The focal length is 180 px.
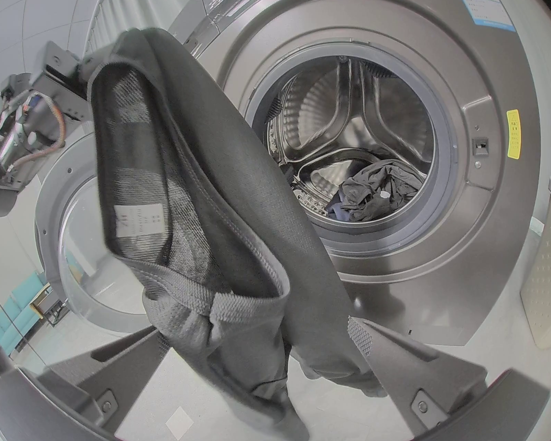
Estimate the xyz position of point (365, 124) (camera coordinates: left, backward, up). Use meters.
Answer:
(-0.231, -0.402, 0.246)

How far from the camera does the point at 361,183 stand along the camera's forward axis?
0.370 metres

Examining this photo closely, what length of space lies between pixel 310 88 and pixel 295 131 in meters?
0.139

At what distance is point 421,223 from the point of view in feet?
0.702

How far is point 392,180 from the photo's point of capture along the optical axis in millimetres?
370

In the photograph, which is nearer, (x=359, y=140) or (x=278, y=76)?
(x=278, y=76)

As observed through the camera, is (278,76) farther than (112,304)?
No

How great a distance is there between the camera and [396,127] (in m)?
0.380

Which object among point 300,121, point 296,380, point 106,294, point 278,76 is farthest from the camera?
point 300,121

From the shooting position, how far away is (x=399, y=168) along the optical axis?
345 mm

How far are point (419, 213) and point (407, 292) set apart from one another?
6.30 inches

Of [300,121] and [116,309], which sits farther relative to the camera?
[300,121]

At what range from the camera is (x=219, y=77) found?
237 mm

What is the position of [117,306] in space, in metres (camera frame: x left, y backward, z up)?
(0.316, -0.254, -0.172)

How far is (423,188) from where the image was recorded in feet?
0.802

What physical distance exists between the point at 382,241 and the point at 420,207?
0.080 meters

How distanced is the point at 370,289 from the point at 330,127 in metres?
0.418

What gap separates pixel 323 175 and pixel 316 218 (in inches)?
9.85

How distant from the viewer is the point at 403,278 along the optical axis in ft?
0.877

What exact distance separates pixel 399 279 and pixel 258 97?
1.226 feet

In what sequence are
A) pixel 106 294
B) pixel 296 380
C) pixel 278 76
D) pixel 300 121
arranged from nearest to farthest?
pixel 278 76 < pixel 106 294 < pixel 296 380 < pixel 300 121

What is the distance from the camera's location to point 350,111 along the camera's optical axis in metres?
0.405

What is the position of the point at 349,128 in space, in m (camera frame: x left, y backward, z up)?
(-0.197, -0.431, 0.243)
